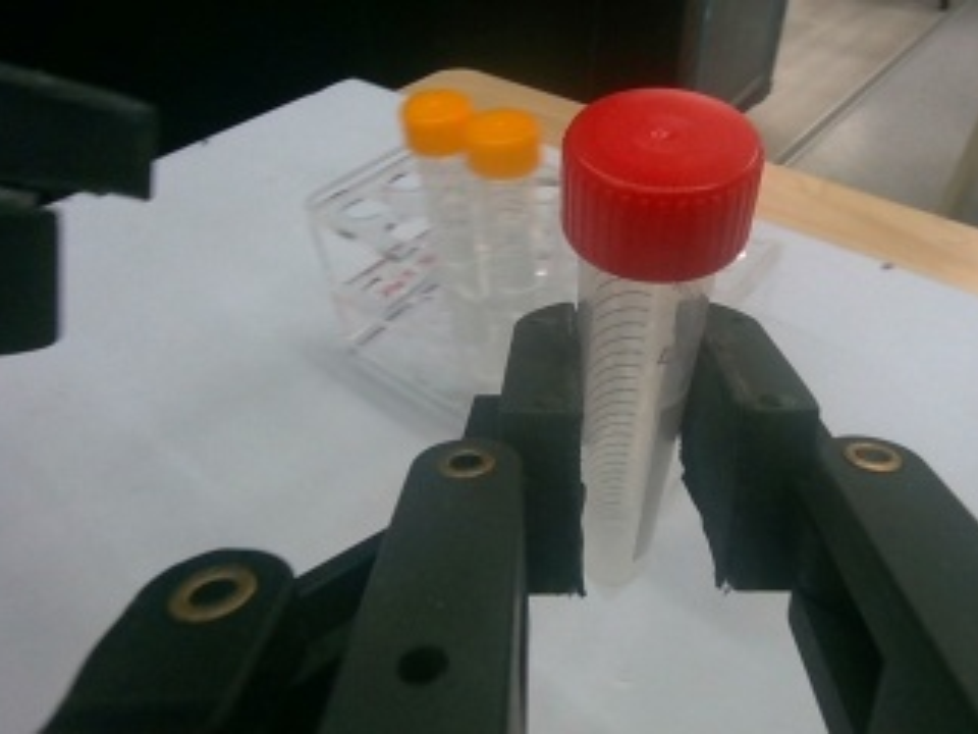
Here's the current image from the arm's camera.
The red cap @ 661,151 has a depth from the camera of 2.4 inches.
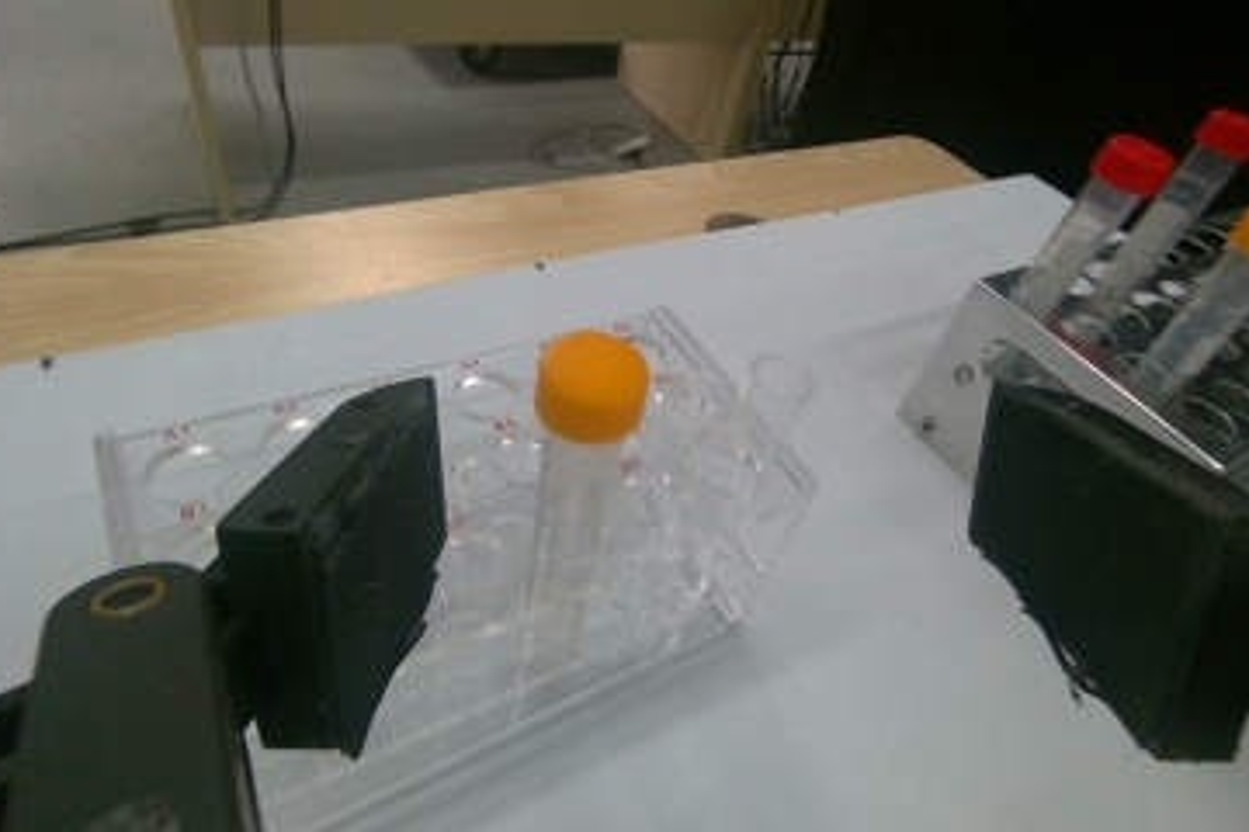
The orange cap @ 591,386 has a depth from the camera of 5.3 inches.
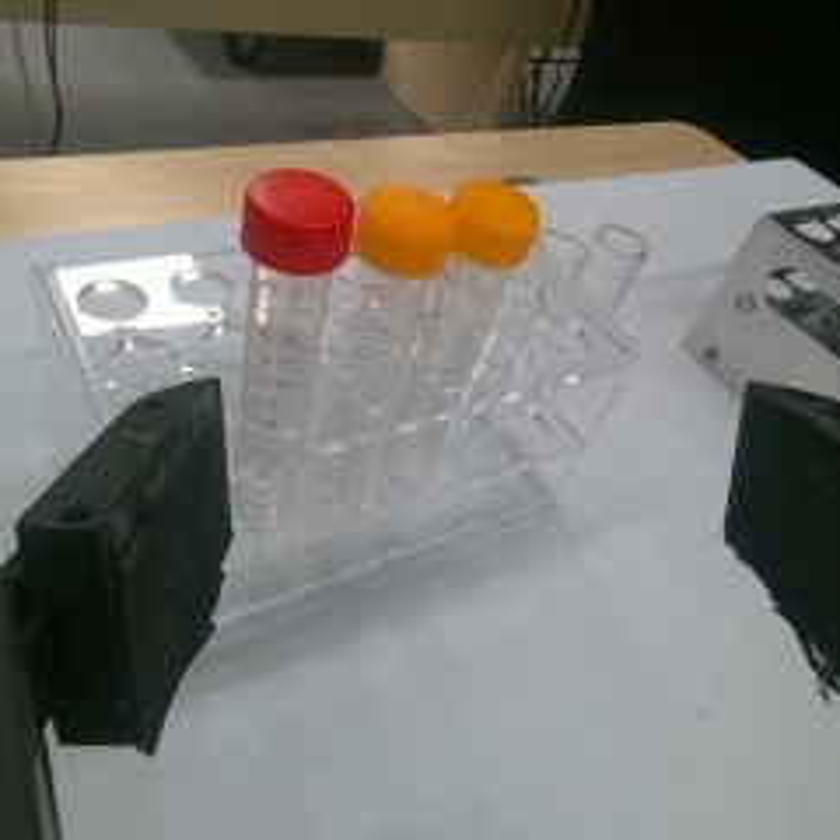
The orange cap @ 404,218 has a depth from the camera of 6.1 inches.
